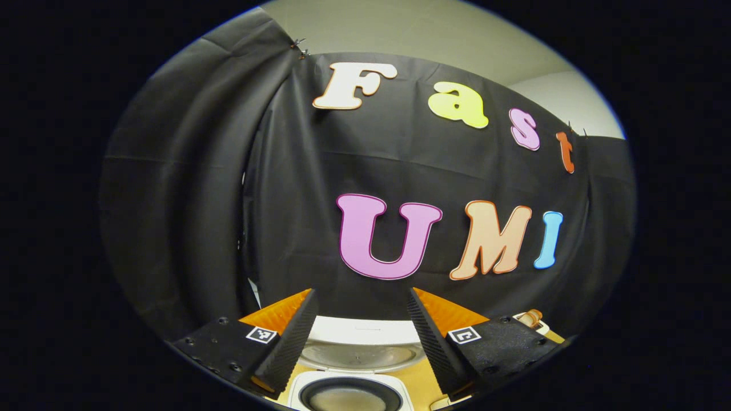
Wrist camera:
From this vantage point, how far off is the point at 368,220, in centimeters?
Roughly 49.5 centimeters from the viewpoint.
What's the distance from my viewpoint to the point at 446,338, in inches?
It's 2.4 inches away.
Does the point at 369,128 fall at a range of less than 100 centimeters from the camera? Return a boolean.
true
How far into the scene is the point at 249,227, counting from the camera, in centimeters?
The camera is 44.0 centimeters from the point at 249,227.
